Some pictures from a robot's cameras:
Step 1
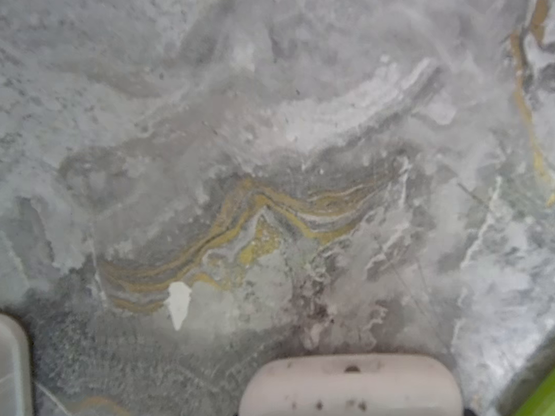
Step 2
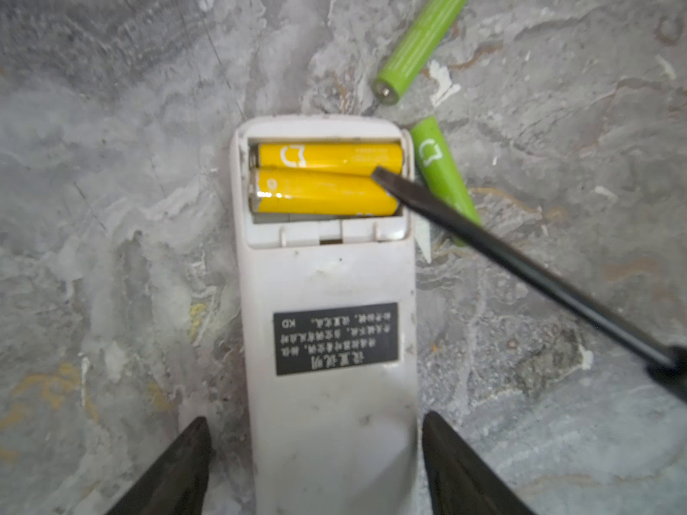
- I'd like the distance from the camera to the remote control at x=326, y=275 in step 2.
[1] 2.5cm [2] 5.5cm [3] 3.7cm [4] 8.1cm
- 4
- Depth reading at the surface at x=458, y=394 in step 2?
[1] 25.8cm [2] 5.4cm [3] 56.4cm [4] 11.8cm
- 4
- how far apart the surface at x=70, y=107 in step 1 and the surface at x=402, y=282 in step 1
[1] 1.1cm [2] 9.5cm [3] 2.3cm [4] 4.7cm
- 2
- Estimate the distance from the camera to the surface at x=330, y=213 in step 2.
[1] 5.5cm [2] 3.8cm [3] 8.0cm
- 3
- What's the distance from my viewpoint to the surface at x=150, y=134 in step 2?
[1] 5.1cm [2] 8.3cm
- 2
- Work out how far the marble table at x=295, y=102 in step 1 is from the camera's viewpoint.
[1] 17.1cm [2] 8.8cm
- 2
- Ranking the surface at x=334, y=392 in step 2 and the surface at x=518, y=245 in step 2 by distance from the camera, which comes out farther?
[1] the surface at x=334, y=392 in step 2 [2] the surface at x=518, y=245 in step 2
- 2
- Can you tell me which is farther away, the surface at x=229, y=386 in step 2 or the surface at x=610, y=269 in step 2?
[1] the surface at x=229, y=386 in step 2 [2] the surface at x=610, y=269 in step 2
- 2
